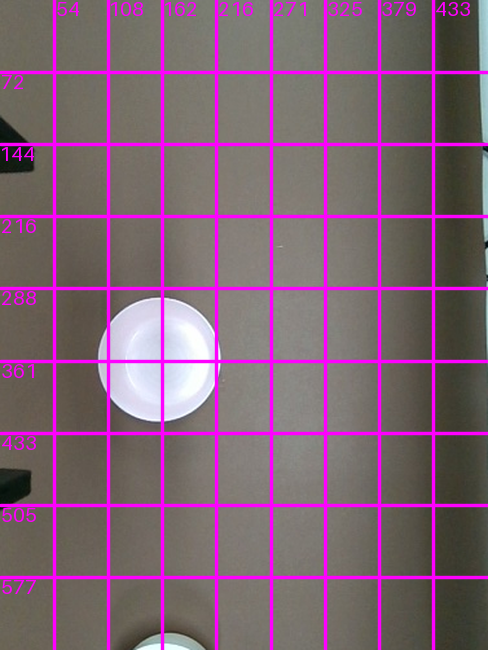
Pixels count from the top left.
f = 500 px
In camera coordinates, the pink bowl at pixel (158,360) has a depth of 520mm.
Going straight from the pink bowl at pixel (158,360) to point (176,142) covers 233mm.
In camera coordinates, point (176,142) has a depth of 543mm.
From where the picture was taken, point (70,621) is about 490mm away.
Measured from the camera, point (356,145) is 543mm away.
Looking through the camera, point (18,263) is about 529mm away.
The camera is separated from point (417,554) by 501mm.
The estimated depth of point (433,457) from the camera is 511mm.
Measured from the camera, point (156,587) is 495mm away.
